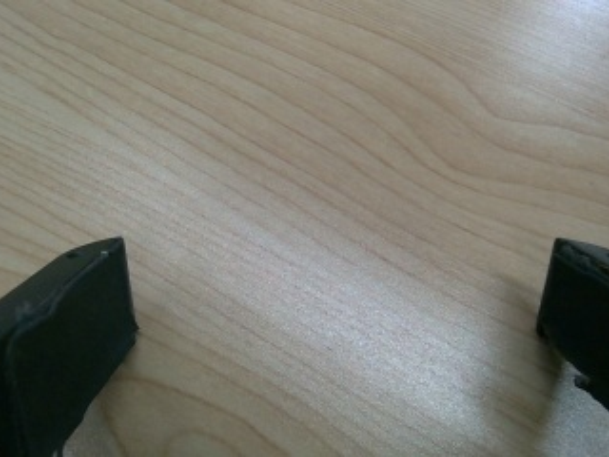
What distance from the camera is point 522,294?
10.1 centimetres

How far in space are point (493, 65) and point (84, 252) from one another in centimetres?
13.0

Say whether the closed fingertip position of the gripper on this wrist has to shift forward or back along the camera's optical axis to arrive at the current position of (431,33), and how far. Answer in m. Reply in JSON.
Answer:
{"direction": "forward", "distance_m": 0.028}

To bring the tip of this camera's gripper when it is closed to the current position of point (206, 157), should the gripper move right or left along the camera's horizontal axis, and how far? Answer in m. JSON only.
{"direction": "left", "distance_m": 0.035}

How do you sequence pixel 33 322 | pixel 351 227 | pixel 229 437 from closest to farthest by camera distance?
pixel 33 322 < pixel 229 437 < pixel 351 227

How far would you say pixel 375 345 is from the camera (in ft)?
0.31

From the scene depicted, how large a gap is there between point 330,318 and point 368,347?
0.01 m

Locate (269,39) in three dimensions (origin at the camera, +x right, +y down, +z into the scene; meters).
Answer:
(-0.012, -0.064, 0.139)

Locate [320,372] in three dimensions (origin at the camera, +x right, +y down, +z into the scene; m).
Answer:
(0.004, 0.032, 0.093)

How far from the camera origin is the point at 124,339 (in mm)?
82

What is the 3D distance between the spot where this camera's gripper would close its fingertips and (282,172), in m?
0.03

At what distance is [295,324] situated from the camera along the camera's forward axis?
0.319ft

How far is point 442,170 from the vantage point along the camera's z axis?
0.381 feet

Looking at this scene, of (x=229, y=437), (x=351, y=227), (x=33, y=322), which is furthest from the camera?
(x=351, y=227)

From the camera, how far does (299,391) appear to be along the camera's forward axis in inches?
3.58

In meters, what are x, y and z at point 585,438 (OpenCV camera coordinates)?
(0.059, 0.044, 0.087)

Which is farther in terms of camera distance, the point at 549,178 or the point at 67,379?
the point at 549,178

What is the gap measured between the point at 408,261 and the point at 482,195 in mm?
30

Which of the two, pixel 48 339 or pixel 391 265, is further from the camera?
pixel 391 265

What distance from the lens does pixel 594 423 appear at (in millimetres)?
88

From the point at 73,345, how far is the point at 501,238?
9.9cm

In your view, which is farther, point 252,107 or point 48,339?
point 252,107

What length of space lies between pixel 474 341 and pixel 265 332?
4.8 cm

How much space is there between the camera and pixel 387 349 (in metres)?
0.10

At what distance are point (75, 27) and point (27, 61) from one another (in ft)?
0.07

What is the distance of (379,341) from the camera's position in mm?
96

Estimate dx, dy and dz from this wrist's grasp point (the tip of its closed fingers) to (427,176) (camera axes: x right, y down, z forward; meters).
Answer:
(0.027, -0.021, 0.003)
